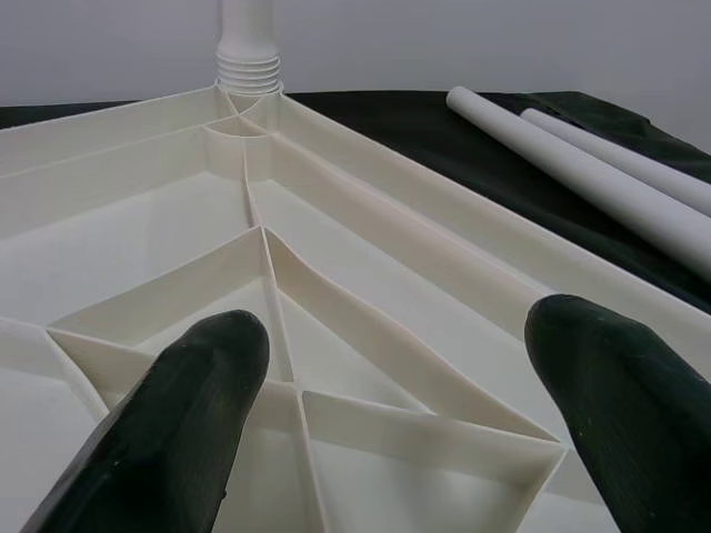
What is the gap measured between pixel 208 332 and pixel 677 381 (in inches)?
2.99

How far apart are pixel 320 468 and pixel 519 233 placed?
168 millimetres

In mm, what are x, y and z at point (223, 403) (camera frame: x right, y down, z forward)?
(-23, 23, 74)

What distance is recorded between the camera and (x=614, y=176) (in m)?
0.354

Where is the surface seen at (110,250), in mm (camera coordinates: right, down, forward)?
(-133, -10, 235)

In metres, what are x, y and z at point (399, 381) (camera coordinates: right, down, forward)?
(0.017, 0.050, 0.196)

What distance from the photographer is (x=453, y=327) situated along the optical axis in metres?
0.227

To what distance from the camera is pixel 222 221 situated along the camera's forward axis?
0.875 feet

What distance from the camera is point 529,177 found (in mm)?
384

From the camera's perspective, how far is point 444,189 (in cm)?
27.7

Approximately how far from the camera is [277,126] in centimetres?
33.7

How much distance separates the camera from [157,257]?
0.235m

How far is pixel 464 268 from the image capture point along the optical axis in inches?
9.55

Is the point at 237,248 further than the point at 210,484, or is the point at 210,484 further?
the point at 237,248

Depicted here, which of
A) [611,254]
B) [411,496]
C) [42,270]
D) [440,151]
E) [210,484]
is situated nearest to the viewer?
[210,484]

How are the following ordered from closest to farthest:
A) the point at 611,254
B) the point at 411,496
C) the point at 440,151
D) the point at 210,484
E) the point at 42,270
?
the point at 210,484, the point at 411,496, the point at 42,270, the point at 611,254, the point at 440,151

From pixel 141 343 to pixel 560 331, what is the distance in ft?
0.551

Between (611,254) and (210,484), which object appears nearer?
(210,484)

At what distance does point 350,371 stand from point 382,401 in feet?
0.066

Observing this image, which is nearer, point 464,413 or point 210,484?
point 210,484

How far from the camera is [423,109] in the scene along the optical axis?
457 millimetres

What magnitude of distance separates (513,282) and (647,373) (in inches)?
6.50

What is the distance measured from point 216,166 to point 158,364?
257 millimetres
